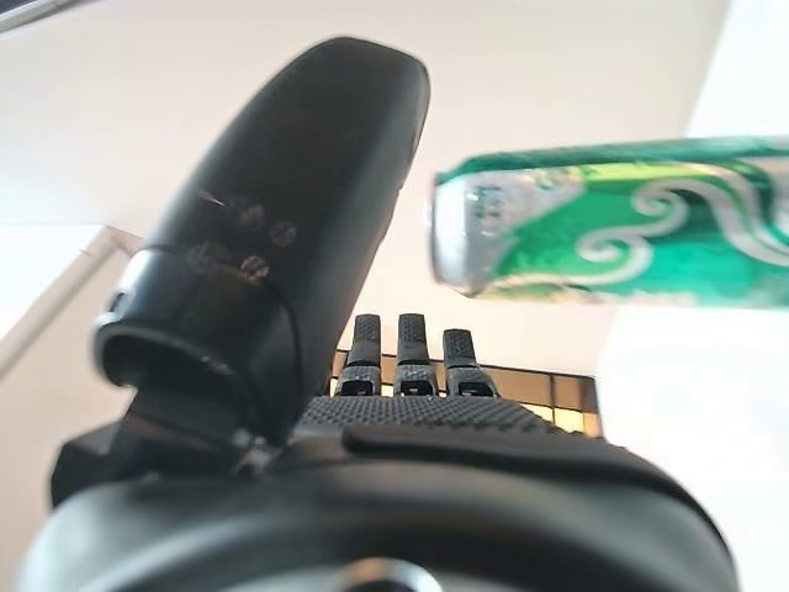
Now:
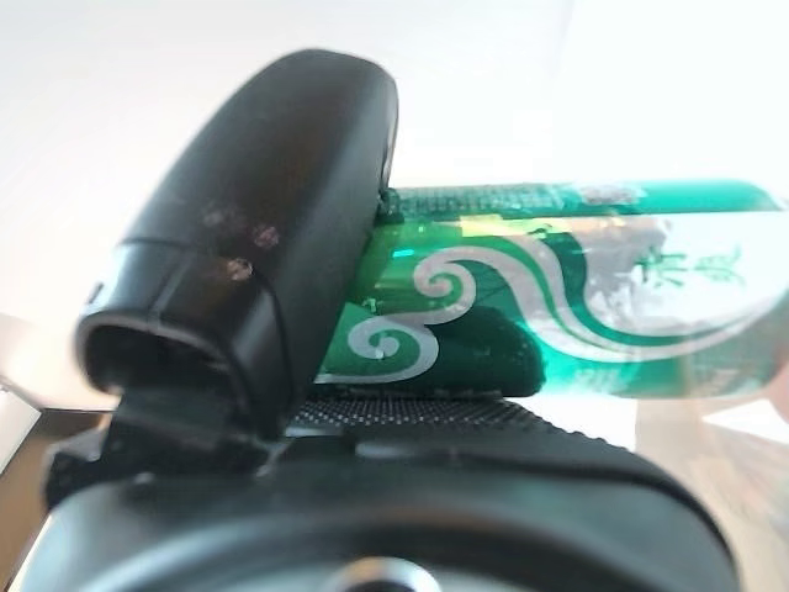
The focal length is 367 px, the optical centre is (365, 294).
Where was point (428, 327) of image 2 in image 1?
[644, 238]
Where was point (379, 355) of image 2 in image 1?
[600, 259]
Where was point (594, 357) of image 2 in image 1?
[777, 263]
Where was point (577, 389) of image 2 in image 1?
[759, 289]
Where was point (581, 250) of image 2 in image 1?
[774, 182]
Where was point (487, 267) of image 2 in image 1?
[695, 194]
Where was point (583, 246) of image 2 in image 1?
[776, 178]
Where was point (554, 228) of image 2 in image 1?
[752, 166]
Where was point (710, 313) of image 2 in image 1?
out of view
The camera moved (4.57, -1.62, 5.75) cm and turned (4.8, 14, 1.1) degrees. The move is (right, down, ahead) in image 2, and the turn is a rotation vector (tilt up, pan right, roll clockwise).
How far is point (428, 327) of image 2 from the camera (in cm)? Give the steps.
Match in image 1: (644, 238)
Lens distortion: small
Corrected for the turn = (644, 238) rotated by (-4.8, -14, -1.1) degrees = (520, 271)
Parallax in x = 520 - 428 = 92 px
Pixels from centre = 520 - 365 = 155 px
Depth = (focal length * move right - pixels from centre * move ahead) / parallax = (367 * 4.57 - 155 * 5.75) / 92 = (1677.19 - 891.25) / 92 = 785.94 / 92 = 8.5 cm
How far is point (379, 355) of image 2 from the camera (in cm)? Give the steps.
Match in image 1: (600, 259)
Lens distortion: small
Corrected for the turn = (600, 259) rotated by (-4.8, -14, -1.1) degrees = (488, 289)
Parallax in x = 488 - 379 = 109 px
Pixels from centre = 488 - 365 = 123 px
Depth = (focal length * move right - pixels from centre * move ahead) / parallax = (367 * 4.57 - 123 * 5.75) / 109 = (1677.19 - 707.25) / 109 = 969.94 / 109 = 8.9 cm
